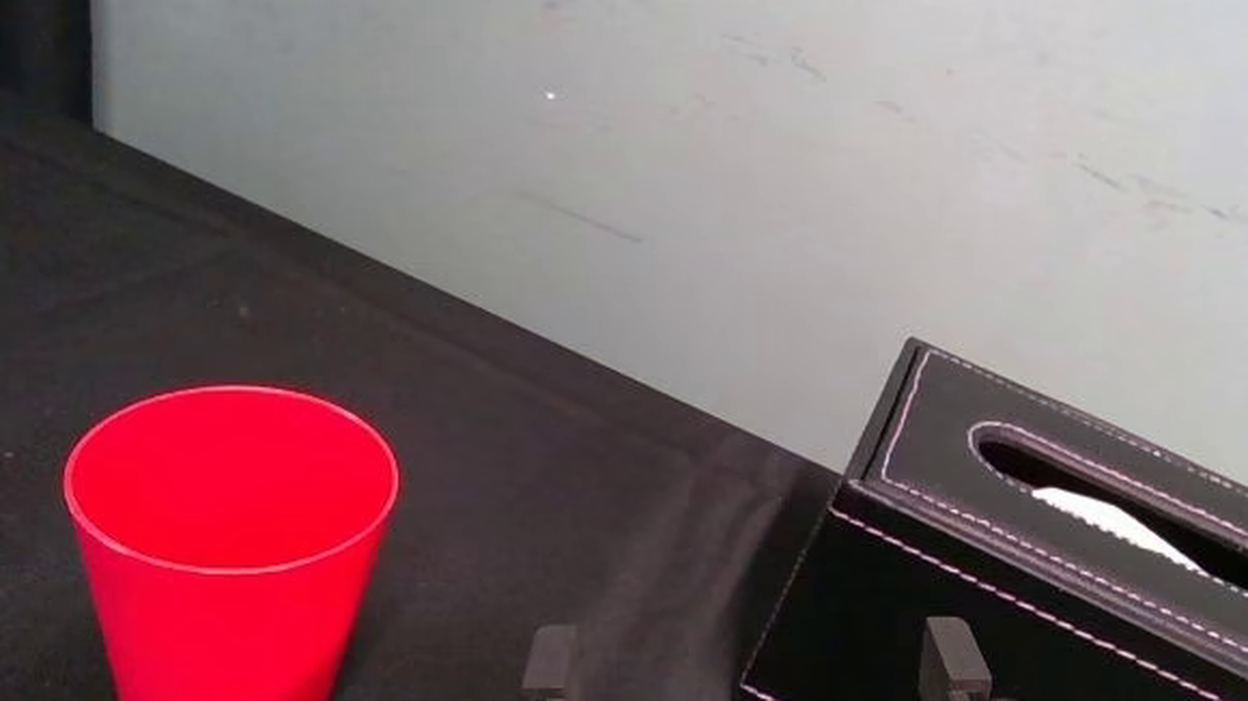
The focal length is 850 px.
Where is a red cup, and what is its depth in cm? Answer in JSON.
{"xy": [227, 577], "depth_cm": 15.7}
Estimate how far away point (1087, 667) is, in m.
0.221
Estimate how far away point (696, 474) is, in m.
0.379
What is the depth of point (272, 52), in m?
0.759
